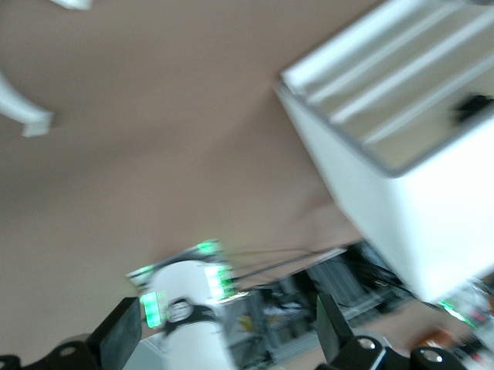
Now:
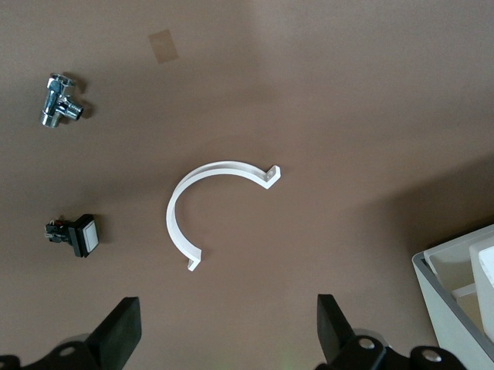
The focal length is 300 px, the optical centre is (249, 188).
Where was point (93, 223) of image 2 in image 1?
out of view
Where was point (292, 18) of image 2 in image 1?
out of view
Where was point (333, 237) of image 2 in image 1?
[190, 73]
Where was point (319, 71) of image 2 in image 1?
out of view
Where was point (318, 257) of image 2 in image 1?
[182, 100]
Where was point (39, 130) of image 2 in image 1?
out of view
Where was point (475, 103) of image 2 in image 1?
out of view
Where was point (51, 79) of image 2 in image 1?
out of view
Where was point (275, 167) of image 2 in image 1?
out of view
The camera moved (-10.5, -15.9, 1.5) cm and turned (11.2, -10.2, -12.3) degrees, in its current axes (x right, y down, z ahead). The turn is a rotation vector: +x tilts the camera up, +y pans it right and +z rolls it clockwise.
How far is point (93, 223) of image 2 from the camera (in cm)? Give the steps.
In image 1: out of view, so can't triangulate
Depth ≈ 40.2 cm
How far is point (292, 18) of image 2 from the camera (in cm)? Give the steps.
In image 1: out of view, so can't triangulate
Depth ≈ 31.2 cm
